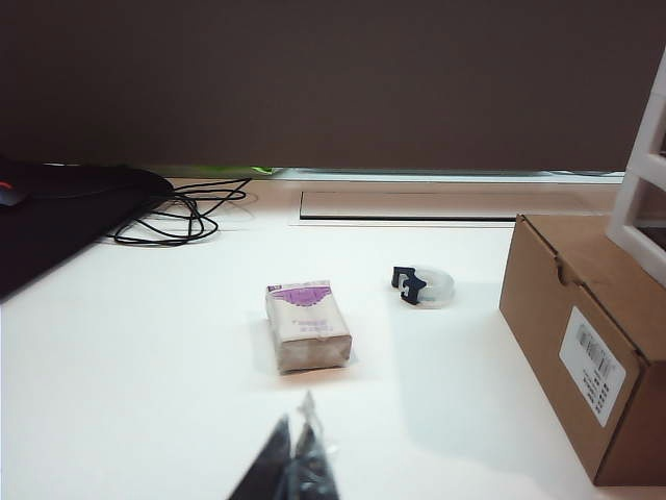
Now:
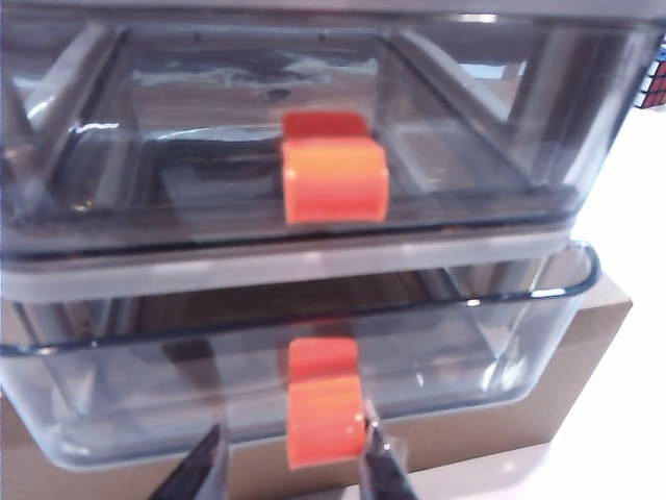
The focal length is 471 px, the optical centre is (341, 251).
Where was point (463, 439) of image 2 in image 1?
out of view
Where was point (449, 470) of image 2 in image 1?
out of view
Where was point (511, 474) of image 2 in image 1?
out of view
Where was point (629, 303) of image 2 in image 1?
out of view
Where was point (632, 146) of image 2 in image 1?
out of view
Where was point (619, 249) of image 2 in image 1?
out of view
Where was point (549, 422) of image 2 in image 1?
out of view
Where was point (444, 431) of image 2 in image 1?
out of view
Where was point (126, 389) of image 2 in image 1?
out of view
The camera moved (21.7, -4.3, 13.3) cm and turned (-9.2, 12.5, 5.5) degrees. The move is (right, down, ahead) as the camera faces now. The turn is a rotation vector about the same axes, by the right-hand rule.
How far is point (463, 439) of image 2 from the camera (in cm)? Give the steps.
Match in image 1: out of view, so can't triangulate
Depth ≈ 20.5 cm
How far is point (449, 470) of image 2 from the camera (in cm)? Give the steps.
Match in image 1: out of view, so can't triangulate
Depth ≈ 21.5 cm
